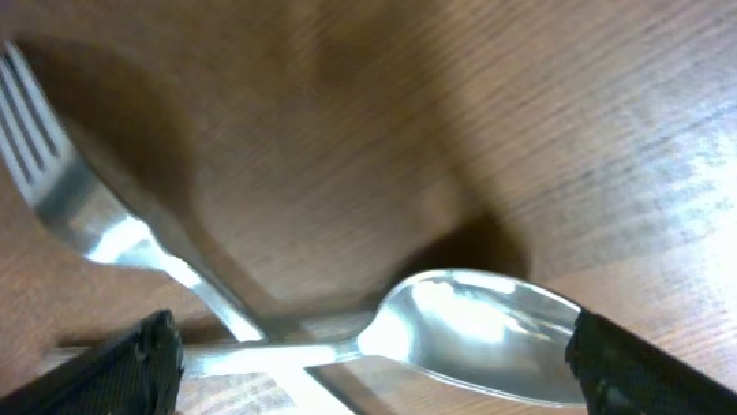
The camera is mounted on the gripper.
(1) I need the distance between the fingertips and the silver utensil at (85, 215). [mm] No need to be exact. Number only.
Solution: 81
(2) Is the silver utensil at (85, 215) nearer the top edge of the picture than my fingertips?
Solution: yes
